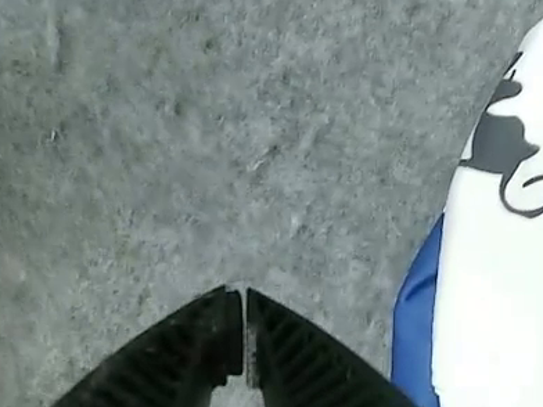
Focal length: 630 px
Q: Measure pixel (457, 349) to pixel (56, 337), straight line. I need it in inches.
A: 6.2 inches.
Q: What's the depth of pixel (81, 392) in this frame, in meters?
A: 0.100 meters.
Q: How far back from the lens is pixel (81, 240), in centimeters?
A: 25.3 centimeters.
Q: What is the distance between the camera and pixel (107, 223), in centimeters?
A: 25.3 centimeters.
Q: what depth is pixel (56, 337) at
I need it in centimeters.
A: 25.5 centimeters.
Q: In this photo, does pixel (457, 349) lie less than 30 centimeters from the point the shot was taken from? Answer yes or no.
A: Yes.
